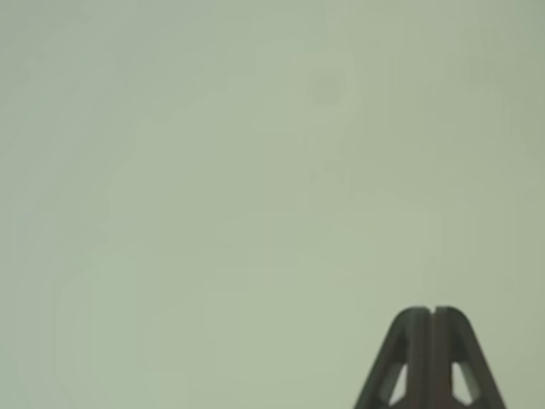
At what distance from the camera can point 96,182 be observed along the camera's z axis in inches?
25.03

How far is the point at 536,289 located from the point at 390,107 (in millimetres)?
257

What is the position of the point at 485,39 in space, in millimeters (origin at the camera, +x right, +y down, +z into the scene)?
(197, -159, 573)

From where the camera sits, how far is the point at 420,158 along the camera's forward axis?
610 millimetres

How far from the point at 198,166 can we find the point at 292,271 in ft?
0.44

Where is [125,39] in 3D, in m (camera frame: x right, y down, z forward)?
(-0.118, -0.137, 0.600)

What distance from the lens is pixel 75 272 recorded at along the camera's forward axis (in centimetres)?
66.1

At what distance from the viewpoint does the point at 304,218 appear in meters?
0.64

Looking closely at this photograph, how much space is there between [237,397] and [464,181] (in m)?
0.35

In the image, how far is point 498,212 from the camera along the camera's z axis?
616 mm

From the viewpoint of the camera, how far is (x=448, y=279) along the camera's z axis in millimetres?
641

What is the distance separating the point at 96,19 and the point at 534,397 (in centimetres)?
59.2

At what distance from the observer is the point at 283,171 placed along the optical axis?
2.048 feet

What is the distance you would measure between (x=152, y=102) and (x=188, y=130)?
36 millimetres

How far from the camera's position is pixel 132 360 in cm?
68.4

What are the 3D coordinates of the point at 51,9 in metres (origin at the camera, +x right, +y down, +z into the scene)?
(-0.173, -0.156, 0.598)

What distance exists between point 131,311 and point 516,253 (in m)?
0.41

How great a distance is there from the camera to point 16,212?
647mm
